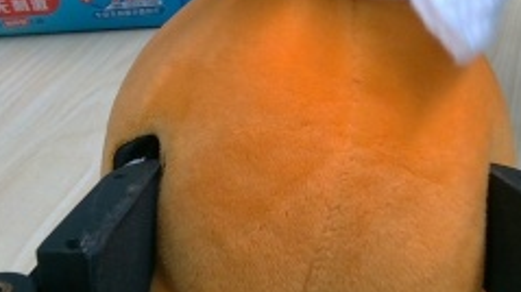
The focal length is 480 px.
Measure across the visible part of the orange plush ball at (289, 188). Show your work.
Physical size ~ 5.5 cm
Edge pixels: (161, 186), (484, 192)
Size in pixels = sqrt((484 - 161)**2 + (192 - 186)**2) = 323 px
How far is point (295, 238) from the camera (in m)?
0.07
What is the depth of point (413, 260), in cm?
7.0
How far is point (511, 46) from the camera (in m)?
0.28
